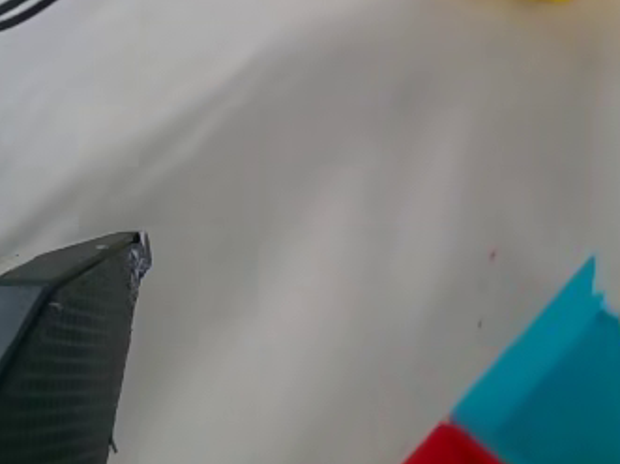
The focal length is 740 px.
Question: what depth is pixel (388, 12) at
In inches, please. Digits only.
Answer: 16.7

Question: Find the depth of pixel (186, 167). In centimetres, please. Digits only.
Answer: 38.8

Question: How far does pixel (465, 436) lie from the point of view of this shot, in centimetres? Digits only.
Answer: 22.2

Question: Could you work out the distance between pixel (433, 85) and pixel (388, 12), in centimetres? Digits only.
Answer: 7.5

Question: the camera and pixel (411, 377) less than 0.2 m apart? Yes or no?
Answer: No

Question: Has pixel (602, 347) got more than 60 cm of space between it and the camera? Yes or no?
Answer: No

